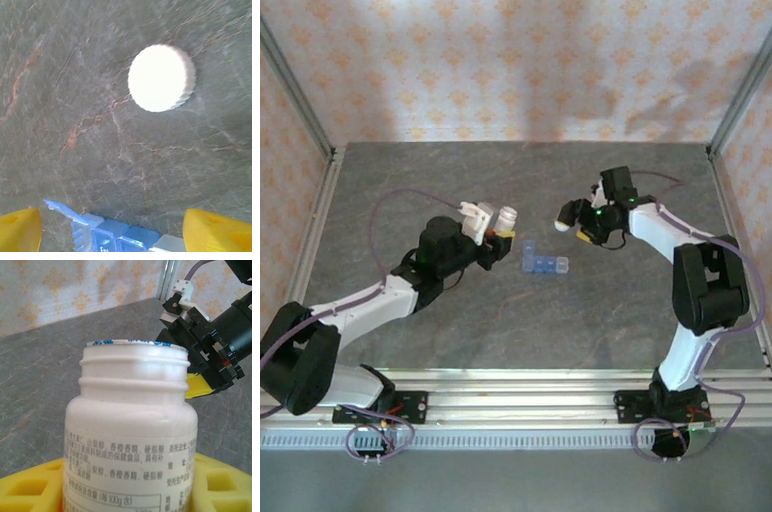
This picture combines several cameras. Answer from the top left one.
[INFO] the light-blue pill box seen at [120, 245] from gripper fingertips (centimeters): 9.6
